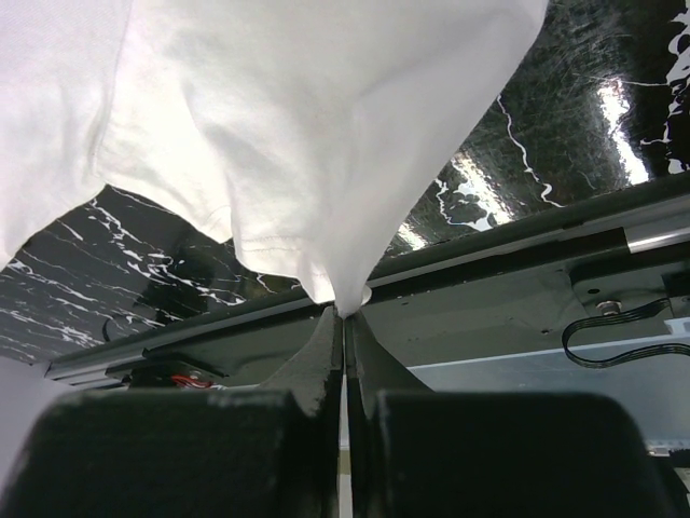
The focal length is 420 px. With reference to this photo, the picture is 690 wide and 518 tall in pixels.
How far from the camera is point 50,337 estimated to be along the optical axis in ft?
1.667

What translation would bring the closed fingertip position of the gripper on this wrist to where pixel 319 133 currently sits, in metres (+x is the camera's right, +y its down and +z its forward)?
(-0.010, -0.073, 0.025)

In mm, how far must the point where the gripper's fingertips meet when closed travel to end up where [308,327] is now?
223

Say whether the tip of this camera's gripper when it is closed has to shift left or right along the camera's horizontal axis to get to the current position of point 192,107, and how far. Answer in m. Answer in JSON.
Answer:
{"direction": "left", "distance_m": 0.061}

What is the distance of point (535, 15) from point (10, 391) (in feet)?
2.817

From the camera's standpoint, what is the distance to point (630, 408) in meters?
0.435

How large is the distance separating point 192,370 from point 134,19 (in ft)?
1.455

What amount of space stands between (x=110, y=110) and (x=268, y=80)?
0.241 feet

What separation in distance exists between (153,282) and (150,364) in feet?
0.769

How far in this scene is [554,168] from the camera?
18.4cm

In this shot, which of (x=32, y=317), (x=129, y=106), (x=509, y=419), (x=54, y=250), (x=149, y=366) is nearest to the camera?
(x=509, y=419)

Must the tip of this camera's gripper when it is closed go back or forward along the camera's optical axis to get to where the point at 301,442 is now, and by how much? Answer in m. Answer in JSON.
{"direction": "back", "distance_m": 0.106}

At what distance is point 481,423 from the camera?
33mm

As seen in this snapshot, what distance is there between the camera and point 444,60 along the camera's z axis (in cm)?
13.7

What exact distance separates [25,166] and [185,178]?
0.093m

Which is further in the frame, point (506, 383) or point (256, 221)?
point (506, 383)

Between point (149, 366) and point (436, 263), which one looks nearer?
point (436, 263)

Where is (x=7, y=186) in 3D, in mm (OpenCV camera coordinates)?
(-195, -44, 238)

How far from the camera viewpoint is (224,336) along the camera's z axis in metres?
0.415

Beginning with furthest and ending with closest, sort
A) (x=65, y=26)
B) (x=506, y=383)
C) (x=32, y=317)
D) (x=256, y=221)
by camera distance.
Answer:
(x=32, y=317) → (x=506, y=383) → (x=256, y=221) → (x=65, y=26)

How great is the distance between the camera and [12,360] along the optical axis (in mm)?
667

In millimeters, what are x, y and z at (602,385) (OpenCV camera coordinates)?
(235, 113, 389)

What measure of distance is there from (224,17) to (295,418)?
0.479 ft

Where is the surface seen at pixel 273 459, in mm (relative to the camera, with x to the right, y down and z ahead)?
(-6, 15, 33)

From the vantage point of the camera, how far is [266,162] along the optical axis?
189mm

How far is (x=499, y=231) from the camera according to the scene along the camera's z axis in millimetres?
235

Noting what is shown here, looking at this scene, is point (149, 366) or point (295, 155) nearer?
point (295, 155)
